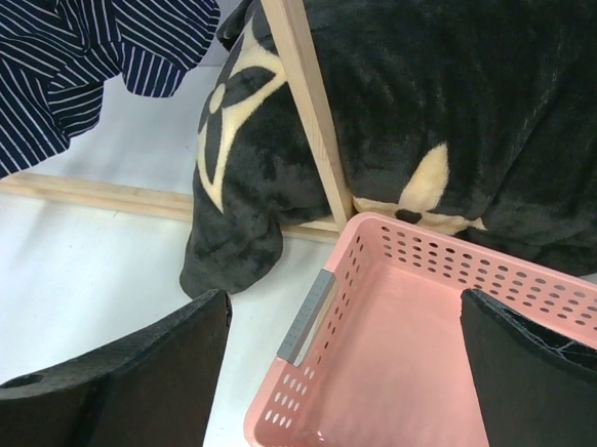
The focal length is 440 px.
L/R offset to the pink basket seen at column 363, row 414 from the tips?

16 mm right

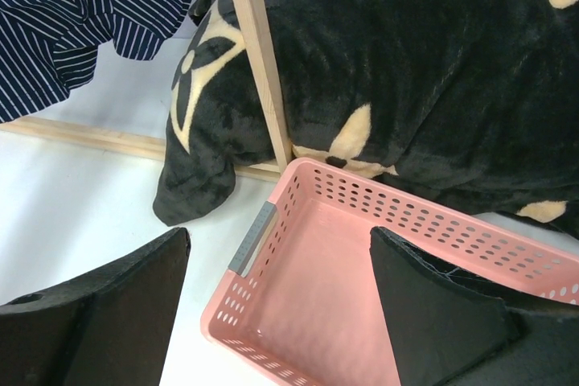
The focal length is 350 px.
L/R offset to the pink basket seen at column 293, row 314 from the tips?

15 mm right

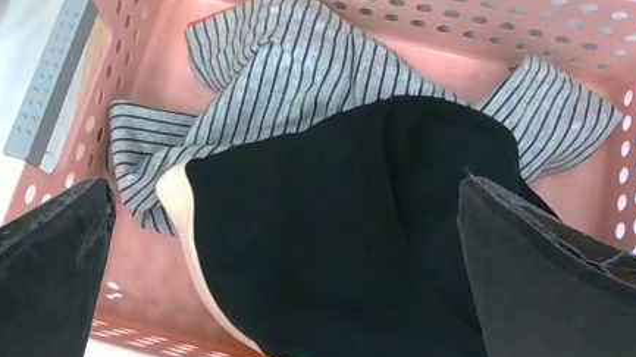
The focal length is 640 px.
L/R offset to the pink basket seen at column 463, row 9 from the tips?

92 mm right

